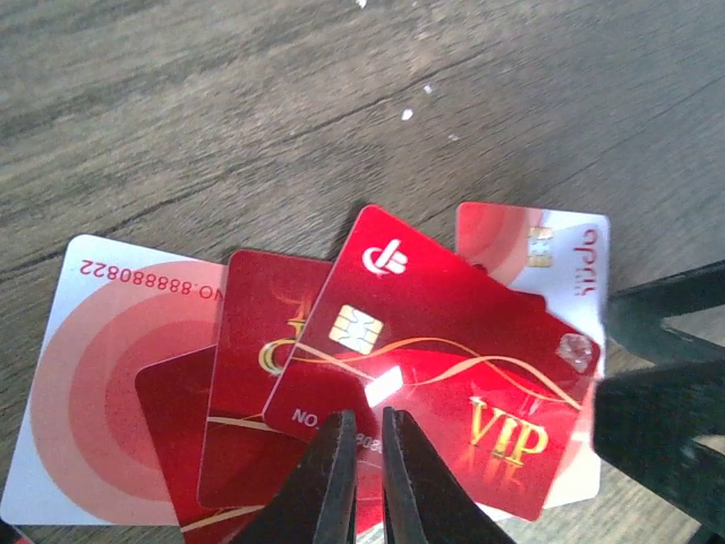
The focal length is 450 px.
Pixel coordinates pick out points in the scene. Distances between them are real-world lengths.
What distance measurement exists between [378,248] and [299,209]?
2.0 cm

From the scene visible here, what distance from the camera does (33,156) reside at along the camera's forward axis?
0.080 meters

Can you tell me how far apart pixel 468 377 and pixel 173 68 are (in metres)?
0.097

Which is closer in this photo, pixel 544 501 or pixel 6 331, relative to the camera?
pixel 6 331

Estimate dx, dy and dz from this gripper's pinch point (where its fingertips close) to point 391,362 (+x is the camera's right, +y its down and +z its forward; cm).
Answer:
(0.5, -1.4, 1.0)

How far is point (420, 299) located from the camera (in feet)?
0.352

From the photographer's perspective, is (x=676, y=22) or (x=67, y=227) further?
(x=676, y=22)

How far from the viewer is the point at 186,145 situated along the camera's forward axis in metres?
0.089

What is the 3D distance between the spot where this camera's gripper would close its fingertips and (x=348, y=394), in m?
0.011

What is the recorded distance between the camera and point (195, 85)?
0.090 metres

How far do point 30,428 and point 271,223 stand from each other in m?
0.059

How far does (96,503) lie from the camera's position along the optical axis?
0.277 ft

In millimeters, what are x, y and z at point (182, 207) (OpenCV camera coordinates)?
(-37, -14, 89)

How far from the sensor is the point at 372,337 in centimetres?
10.3

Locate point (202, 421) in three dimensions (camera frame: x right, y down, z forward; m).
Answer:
(-0.034, 0.030, 0.091)

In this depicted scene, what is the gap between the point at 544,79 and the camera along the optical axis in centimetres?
12.3

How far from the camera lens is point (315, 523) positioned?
0.177 ft

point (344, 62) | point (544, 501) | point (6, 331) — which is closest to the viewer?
point (6, 331)

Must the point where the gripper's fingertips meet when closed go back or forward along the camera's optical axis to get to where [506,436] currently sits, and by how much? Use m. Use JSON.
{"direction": "forward", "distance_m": 0.024}

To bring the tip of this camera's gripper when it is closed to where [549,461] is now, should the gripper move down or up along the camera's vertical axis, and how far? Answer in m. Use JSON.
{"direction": "down", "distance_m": 0.018}

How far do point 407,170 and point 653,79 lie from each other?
0.312 ft

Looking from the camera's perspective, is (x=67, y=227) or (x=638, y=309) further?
(x=638, y=309)

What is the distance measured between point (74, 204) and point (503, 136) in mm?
101

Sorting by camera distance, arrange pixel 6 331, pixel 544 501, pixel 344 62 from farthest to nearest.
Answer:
pixel 544 501 > pixel 344 62 > pixel 6 331

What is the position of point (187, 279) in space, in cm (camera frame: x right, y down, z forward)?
(-3.6, 0.1, 8.9)

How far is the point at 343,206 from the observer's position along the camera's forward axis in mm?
102
